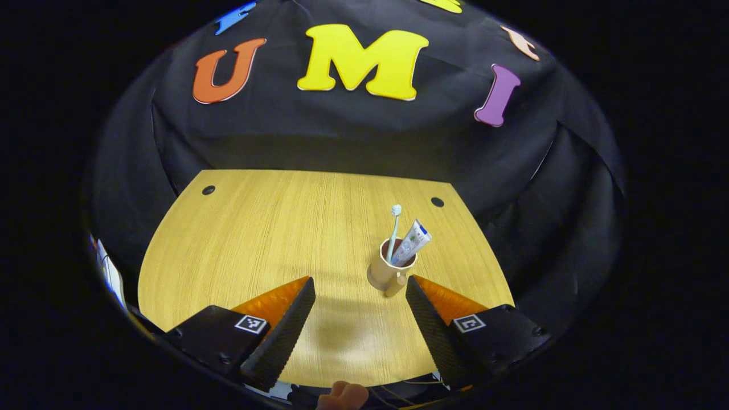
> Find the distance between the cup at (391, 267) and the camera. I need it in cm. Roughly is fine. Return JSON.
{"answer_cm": 26}
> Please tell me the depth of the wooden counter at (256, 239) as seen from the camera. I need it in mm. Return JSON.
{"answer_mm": 343}
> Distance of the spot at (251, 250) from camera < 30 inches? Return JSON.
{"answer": true}
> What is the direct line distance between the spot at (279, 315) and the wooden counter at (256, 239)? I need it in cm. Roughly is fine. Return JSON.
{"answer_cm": 32}
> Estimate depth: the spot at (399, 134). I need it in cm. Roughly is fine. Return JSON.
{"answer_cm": 43}
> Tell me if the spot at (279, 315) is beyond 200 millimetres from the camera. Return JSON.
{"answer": false}
